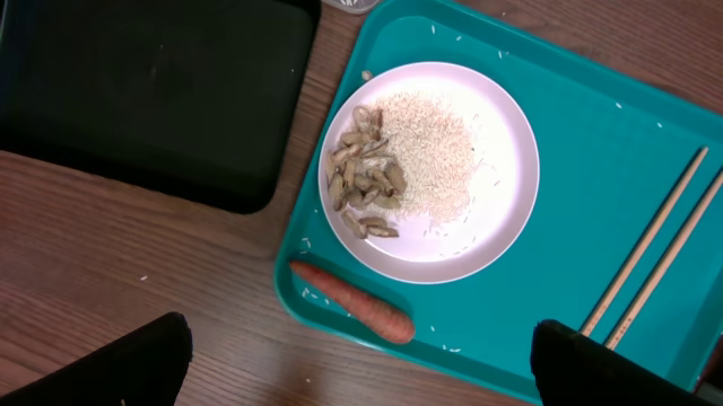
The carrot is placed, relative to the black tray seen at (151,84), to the right in this shot.
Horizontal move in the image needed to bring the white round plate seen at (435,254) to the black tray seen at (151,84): left.
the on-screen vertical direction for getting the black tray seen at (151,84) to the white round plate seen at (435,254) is down
